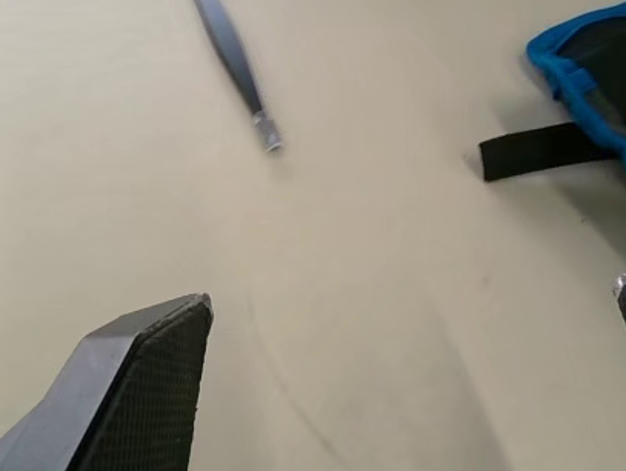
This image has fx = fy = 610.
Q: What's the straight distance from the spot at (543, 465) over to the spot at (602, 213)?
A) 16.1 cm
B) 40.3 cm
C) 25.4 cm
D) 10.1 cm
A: D
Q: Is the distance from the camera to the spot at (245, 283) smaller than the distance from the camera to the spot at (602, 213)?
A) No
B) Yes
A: B
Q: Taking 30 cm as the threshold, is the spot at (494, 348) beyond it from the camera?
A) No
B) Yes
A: A
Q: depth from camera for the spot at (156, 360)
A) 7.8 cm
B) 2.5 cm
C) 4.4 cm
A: A
